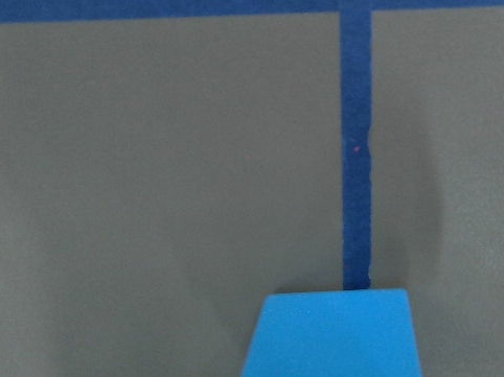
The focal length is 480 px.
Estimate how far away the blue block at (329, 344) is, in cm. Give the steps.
Real span ≈ 4.6 cm
Opposite edges: (251, 344), (414, 344)
Apparent span = 414 − 251 = 163 px
Distance = focal length × real span / apparent span = 480 × 4.6 / 163 = 13.5 cm
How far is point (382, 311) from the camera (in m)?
0.151
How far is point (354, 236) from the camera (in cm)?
16.7
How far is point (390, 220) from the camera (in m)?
0.166
